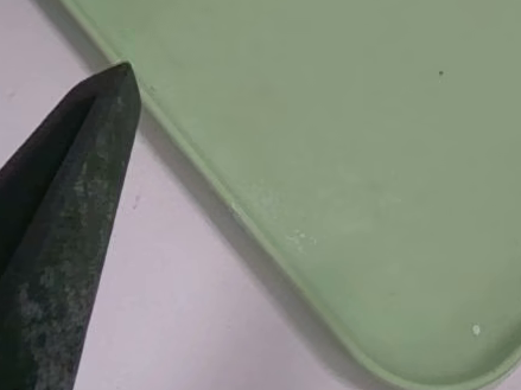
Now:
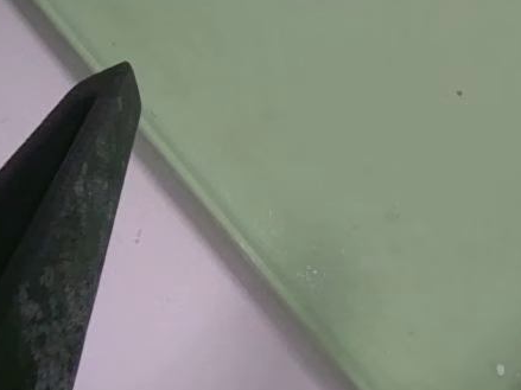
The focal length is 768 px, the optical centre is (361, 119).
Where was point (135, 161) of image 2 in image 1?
[137, 144]
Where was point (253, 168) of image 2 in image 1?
[247, 141]
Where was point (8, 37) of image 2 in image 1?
[19, 17]
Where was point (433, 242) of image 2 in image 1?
[416, 211]
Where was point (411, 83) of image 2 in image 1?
[397, 64]
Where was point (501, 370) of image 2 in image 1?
[478, 330]
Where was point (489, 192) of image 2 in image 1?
[470, 166]
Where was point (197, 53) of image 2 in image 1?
[197, 34]
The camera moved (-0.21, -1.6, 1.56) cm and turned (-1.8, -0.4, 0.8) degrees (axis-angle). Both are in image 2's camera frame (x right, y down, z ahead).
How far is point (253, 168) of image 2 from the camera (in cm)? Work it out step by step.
Same point in image 1: (247, 141)
Lens distortion: small
Without the rotation = (247, 141) rotated by (1.8, 0.4, -0.8) degrees = (253, 118)
Shift in y = 118 - 168 = -50 px
Pixels from centre = 118 - 119 = -1 px
Depth = (focal length · move down - pixels from centre · move ahead) / shift = (768 · (-1.6) - (-1) · 1.56) / (-50) = (-1228.8 - (-1.56)) / (-50) = -1227.24 / (-50) = 24.5 cm
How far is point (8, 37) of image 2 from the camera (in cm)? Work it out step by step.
Same point in image 1: (19, 17)
Lens distortion: small
Without the rotation = (19, 17) rotated by (1.8, 0.4, -0.8) degrees = (22, -3)
Shift in y = -3 - 37 = -40 px
Pixels from centre = -3 - 119 = -122 px
Depth = (focal length · move down - pixels from centre · move ahead) / shift = (768 · (-1.6) - (-122) · 1.56) / (-40) = (-1228.8 - (-190.32)) / (-40) = -1038.48 / (-40) = 26.0 cm
